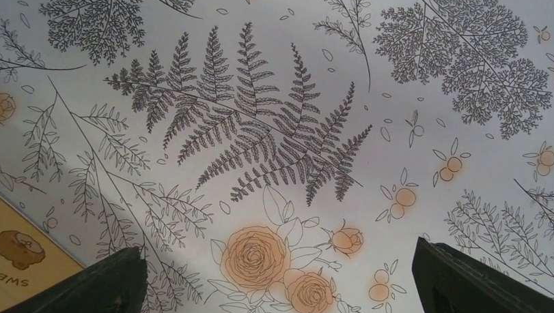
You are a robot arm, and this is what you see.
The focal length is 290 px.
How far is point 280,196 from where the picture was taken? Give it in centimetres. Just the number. 18
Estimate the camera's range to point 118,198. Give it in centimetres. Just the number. 17
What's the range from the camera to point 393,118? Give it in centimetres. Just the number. 18
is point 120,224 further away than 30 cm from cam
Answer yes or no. no
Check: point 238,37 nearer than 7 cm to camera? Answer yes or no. no
